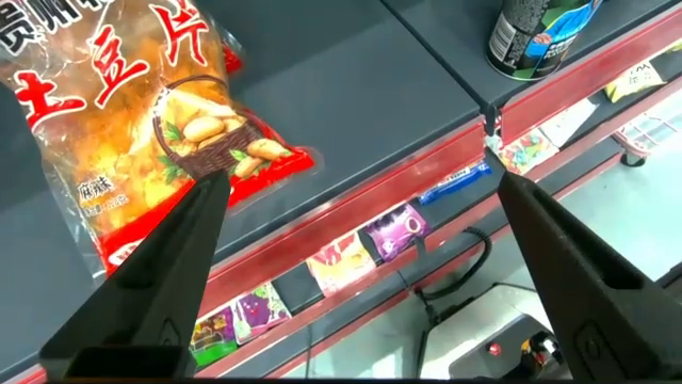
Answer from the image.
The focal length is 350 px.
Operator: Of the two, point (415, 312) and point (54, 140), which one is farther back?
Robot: point (415, 312)
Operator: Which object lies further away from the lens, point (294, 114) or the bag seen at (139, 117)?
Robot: point (294, 114)
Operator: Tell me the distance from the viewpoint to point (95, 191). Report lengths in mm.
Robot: about 247mm
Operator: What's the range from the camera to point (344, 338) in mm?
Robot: about 1054mm
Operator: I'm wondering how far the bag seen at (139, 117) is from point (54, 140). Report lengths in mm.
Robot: about 62mm
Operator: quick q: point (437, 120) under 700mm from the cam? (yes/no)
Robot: yes
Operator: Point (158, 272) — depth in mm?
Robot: about 82mm
